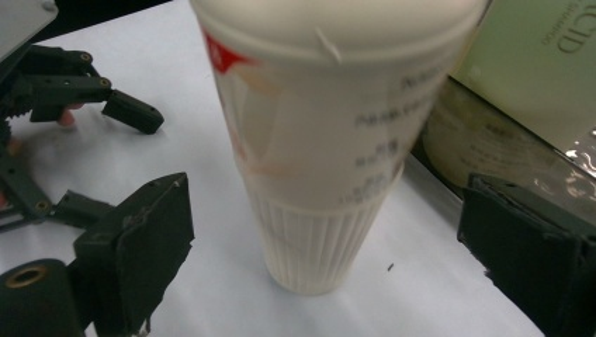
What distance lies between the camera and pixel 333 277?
0.536ft

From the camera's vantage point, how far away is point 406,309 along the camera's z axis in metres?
0.176

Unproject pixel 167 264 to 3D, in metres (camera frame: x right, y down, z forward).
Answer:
(-0.033, 0.025, 0.078)

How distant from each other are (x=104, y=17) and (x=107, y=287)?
0.406 meters

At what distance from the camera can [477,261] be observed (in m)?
0.190

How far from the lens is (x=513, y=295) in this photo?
0.236 feet

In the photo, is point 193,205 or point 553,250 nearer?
point 553,250

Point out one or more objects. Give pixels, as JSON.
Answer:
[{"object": "cream pump bottle", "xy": [316, 148]}]

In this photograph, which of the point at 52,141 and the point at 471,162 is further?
the point at 52,141

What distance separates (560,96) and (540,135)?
2.5 centimetres

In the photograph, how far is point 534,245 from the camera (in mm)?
66

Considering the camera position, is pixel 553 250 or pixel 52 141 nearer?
pixel 553 250

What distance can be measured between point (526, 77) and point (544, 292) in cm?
11.8

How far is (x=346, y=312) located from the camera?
175 millimetres

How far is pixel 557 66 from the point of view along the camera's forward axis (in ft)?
0.432

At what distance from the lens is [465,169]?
195mm

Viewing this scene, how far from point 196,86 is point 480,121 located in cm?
23.4

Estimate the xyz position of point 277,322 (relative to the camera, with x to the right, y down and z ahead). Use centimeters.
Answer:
(-1.1, 8.8, 17.4)
